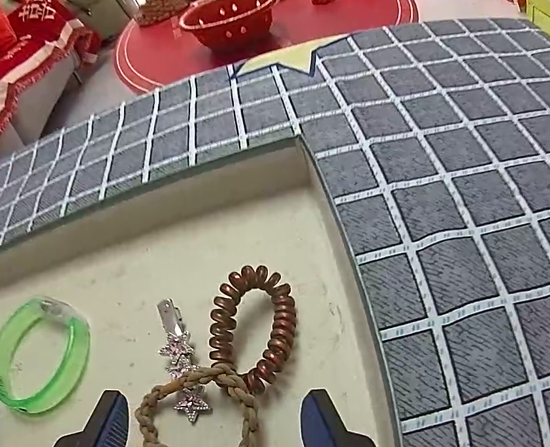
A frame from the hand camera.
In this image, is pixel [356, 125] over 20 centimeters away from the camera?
Yes
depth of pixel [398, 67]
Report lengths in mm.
Looks like 311 millimeters.
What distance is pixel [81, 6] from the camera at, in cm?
188.5 centimeters.
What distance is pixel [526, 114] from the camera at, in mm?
Pixel [526, 114] sits about 247 millimeters away.
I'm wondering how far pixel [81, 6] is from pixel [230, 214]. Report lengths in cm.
Approximately 232.2 centimeters.
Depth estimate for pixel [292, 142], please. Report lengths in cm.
Somewhere near 22.3 centimeters.
